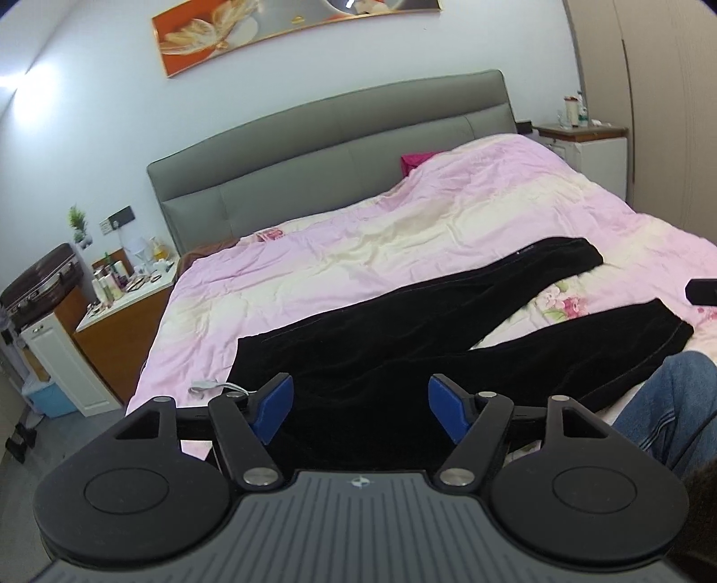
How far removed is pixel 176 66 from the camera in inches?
45.85

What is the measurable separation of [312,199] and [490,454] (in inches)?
57.36

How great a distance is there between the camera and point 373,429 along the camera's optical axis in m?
0.465

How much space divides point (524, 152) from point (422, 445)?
1.276 meters

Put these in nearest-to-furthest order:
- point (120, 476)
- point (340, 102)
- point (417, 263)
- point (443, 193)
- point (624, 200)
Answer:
point (120, 476) → point (417, 263) → point (443, 193) → point (340, 102) → point (624, 200)

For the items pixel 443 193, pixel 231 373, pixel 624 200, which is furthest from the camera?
pixel 624 200

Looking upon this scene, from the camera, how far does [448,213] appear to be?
1008mm

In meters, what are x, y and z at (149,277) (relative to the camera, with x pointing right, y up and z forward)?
(-1.051, 0.102, 1.437)

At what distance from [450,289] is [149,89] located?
1714mm

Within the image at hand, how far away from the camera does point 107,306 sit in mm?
1306

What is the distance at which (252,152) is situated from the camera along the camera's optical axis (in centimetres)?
137.6

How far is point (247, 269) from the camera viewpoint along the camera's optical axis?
107.7cm

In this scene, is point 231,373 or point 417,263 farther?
point 417,263

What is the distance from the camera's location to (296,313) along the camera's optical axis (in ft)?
2.630

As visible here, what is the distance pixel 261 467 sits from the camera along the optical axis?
62mm

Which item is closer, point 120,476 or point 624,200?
point 120,476

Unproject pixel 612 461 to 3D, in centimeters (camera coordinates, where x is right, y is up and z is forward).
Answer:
(5.9, -3.8, 5.1)

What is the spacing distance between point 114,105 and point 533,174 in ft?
6.683

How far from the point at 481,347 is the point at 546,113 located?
191.3cm

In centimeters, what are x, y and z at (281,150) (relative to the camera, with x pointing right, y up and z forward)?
(-34.9, 67.9, 139.3)

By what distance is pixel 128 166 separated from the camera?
53.14 inches

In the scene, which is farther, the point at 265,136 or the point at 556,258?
the point at 265,136

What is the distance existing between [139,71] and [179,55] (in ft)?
0.796
